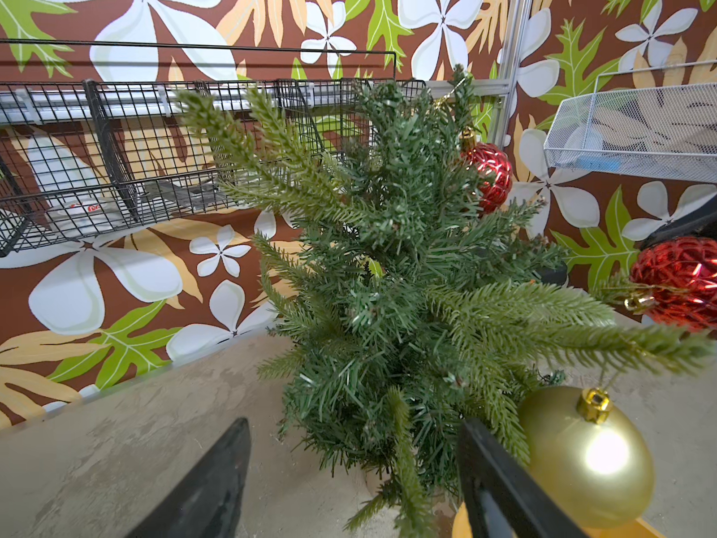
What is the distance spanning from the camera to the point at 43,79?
0.337 meters

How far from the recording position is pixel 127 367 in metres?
0.518

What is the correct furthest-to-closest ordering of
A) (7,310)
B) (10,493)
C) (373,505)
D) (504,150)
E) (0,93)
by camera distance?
(504,150) → (7,310) → (10,493) → (0,93) → (373,505)

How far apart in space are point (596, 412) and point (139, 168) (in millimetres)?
535

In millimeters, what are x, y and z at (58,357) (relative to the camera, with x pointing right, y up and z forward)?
(-461, -127, 457)

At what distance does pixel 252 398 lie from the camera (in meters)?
0.466

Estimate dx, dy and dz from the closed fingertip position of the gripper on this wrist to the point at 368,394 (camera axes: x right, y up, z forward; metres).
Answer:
(0.007, -0.024, 0.094)

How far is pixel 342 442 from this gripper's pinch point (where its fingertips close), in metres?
0.141

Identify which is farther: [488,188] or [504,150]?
[504,150]

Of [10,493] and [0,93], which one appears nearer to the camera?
[0,93]

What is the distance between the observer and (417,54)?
585mm

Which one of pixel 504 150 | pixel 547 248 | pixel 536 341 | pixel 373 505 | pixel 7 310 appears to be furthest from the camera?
pixel 504 150

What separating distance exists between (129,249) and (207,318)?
174 millimetres

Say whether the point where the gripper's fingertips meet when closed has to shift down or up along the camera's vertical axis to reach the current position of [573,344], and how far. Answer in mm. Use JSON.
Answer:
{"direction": "up", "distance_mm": 18}

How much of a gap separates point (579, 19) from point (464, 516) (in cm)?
82.6

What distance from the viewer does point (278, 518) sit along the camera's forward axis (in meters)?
0.338

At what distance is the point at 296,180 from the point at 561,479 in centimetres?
17.9

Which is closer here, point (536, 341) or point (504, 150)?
point (536, 341)

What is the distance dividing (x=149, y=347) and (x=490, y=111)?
0.887 meters

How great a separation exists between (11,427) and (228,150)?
2.087 feet

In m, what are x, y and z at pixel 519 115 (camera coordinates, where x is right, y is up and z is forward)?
(0.399, 0.357, 0.748)

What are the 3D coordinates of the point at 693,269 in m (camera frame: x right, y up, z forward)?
(0.191, 0.000, 0.174)

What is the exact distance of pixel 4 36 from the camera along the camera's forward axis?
31.1 cm

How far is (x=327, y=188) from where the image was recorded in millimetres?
171

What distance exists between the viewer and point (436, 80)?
626 millimetres

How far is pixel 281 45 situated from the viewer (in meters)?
0.452

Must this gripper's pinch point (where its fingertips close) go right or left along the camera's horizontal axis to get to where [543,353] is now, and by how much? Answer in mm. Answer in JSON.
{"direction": "right", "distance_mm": 90}
